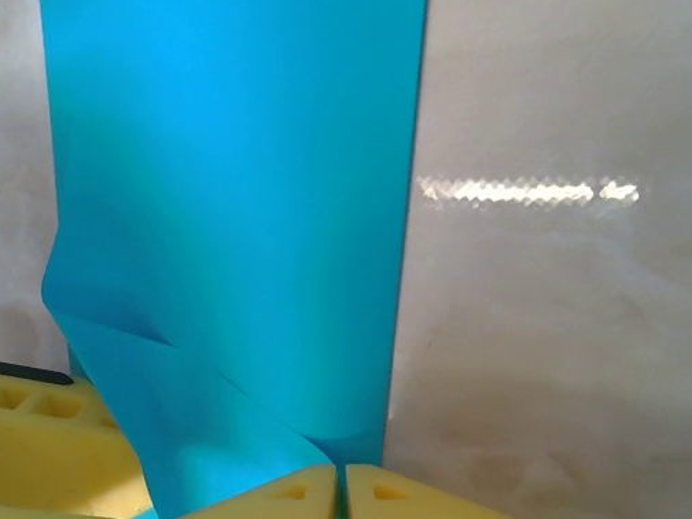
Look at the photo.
Do you think point (341, 271) or point (128, 319) is closer to the camera? Point (341, 271)
Is point (229, 416) further back in the scene than point (431, 490)? Yes
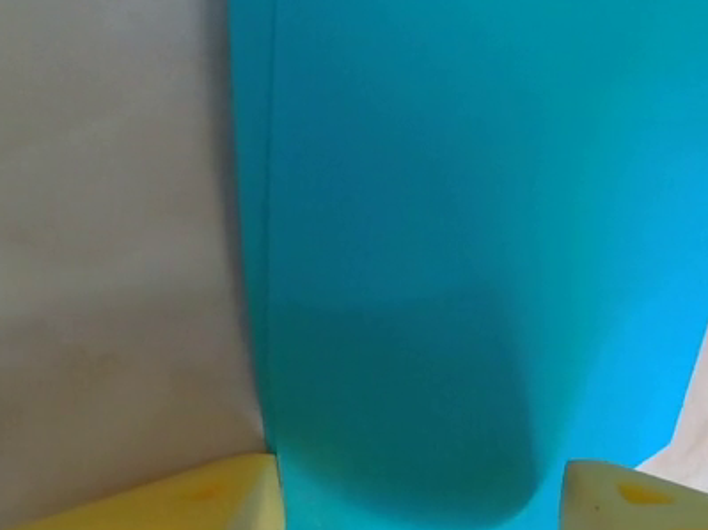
Do you think point (641, 73) or point (94, 199) is closer to the camera? Point (94, 199)
Is point (43, 204) further back in the scene than point (462, 231)? No
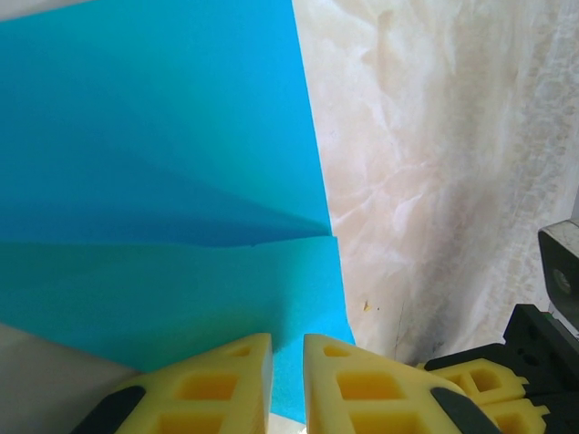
Do you think point (352, 416) or point (436, 26) is closer to the camera? Point (352, 416)
Is point (175, 289) further back in the scene than point (403, 27)? No
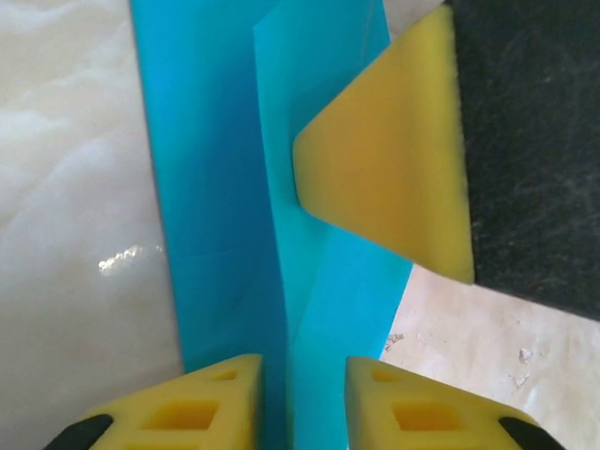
Do you think point (368, 267) or point (43, 199) is closer to the camera? Point (43, 199)
